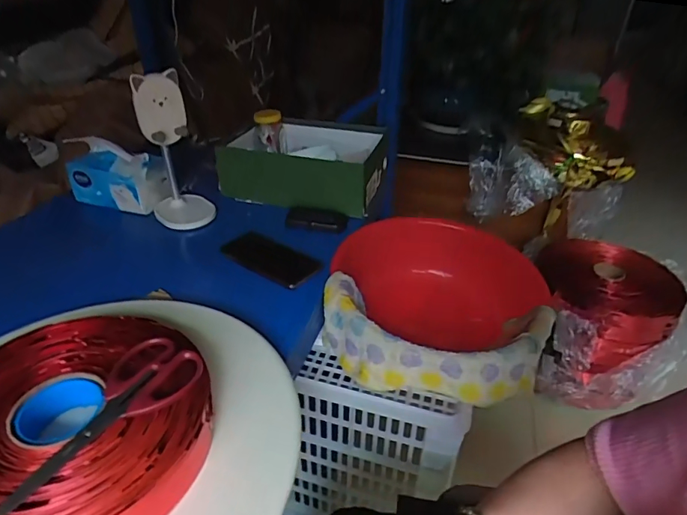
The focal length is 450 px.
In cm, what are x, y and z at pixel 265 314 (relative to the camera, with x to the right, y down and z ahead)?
(-11.4, 8.3, 66.4)

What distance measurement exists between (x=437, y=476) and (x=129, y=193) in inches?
28.51

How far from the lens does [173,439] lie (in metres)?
0.39

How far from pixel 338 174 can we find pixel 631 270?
2.966ft

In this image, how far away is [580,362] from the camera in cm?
117.6

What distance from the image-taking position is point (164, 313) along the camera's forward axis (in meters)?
0.58

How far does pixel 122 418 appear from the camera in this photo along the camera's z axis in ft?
1.32

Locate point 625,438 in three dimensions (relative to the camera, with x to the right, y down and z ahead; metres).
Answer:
(0.202, 0.129, 0.324)

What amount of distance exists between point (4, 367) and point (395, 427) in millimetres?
488

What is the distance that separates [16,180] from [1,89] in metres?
0.45

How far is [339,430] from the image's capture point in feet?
2.36

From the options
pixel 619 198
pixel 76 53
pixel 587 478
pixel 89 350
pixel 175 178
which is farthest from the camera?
pixel 619 198

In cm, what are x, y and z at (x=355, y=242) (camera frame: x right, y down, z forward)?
(2.1, -2.5, 78.6)

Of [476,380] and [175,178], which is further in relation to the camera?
[175,178]

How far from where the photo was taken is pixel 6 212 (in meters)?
1.00

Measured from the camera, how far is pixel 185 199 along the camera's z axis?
0.89 metres

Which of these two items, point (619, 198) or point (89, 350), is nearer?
point (89, 350)

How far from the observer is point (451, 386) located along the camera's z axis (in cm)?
58.3

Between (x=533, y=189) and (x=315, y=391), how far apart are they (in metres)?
0.98

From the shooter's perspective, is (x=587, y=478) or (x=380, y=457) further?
(x=380, y=457)

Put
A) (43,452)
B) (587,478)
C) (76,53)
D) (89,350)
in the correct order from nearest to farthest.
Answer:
1. (587,478)
2. (43,452)
3. (89,350)
4. (76,53)

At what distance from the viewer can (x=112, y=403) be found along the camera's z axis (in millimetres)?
405

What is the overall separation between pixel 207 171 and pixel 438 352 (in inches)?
29.12
